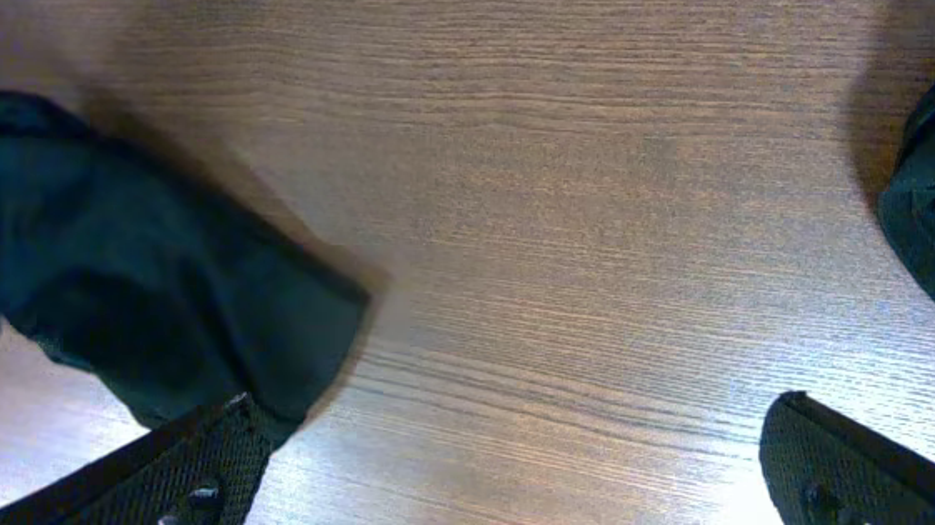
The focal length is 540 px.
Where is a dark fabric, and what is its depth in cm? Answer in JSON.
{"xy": [167, 297], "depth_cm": 32.7}
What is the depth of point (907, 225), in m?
0.24
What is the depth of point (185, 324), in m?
0.33
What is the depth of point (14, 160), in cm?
31.1
